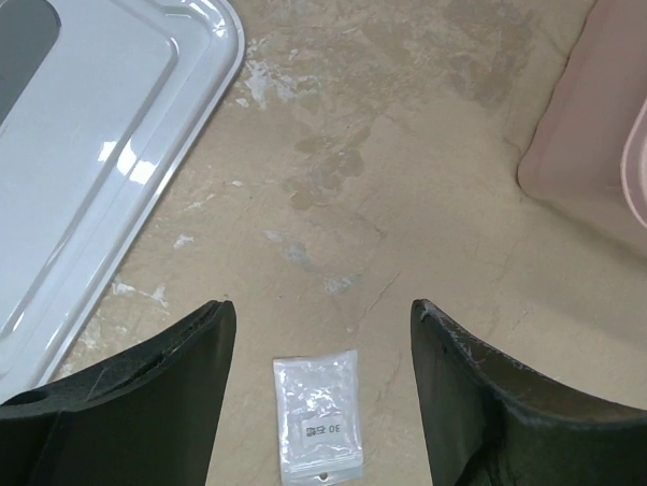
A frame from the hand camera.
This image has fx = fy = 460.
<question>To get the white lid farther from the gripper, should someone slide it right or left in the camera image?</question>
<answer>Left.</answer>
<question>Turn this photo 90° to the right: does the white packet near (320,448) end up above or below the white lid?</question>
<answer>Below.</answer>
